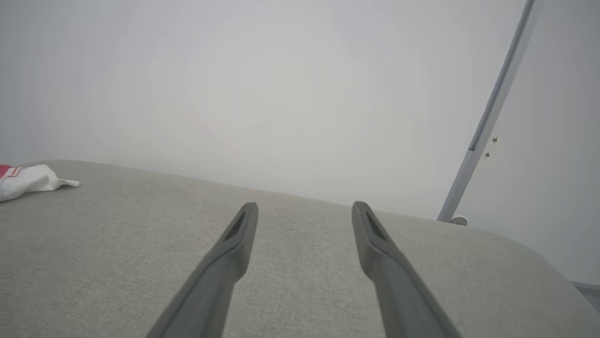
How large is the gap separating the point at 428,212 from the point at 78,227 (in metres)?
0.676

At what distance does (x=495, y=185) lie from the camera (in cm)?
57.3

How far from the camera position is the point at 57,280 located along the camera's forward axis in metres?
0.236

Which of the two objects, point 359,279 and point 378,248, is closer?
point 378,248

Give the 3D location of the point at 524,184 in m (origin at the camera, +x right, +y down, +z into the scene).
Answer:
(0.569, 0.039, 0.562)

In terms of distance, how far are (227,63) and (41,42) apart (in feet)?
1.629

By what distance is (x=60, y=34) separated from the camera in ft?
1.719

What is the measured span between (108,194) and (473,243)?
607mm

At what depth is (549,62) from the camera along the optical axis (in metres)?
0.447

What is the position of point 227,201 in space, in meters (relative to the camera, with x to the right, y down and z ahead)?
(-0.120, 0.056, 0.395)

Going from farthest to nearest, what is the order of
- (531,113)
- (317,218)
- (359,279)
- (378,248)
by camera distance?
(531,113) → (317,218) → (359,279) → (378,248)

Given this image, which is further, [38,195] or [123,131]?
[123,131]

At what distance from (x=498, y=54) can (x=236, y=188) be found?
0.553 m

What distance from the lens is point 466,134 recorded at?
482 millimetres

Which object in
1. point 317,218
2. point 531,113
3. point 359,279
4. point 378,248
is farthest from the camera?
point 531,113

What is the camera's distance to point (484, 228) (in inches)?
24.54

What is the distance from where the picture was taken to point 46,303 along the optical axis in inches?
8.39

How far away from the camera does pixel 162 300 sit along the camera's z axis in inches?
8.96

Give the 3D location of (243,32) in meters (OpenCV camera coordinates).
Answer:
(-0.110, -0.279, 0.469)

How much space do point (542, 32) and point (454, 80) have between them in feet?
0.664

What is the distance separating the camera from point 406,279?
0.218 ft

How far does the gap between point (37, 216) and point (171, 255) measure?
0.238 meters
